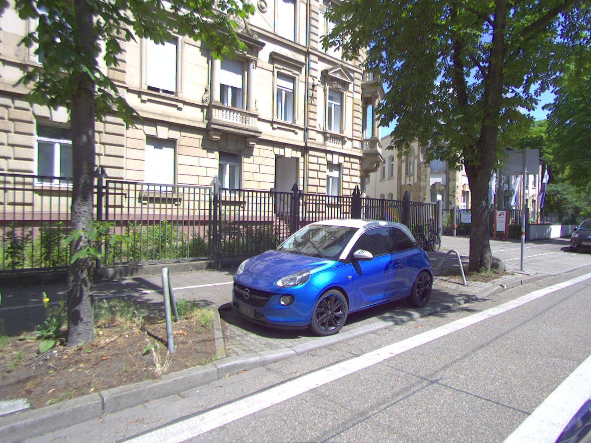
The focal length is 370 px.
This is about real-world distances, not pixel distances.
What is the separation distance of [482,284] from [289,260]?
5.37 meters

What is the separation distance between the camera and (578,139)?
72.4 feet

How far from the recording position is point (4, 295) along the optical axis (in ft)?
19.8

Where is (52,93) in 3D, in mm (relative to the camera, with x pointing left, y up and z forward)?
(2383, 1210, 3666)

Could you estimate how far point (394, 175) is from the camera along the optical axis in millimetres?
34342

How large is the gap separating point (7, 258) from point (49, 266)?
0.67 m

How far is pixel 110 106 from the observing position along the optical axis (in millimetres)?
3932

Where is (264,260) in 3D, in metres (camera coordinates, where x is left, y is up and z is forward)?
(0.44, -0.55, 5.35)

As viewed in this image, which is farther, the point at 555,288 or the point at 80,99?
the point at 555,288

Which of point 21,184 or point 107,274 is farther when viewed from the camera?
point 21,184

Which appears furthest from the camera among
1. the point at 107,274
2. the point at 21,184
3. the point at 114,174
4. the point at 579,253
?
the point at 579,253

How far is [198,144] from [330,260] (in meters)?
11.5

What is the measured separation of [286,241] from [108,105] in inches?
129

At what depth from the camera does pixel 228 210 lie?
15.9 m

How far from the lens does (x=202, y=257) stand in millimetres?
8922

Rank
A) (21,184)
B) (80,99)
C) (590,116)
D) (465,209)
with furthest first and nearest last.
(465,209)
(590,116)
(21,184)
(80,99)

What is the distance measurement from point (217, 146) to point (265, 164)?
252cm

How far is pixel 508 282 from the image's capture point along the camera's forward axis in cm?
817

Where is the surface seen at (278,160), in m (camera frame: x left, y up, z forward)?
(0.90, 3.20, 19.80)

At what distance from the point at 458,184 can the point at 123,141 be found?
24316 millimetres

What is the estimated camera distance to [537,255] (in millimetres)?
14741

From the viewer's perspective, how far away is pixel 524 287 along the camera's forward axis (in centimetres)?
806

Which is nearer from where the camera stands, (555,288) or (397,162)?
(555,288)
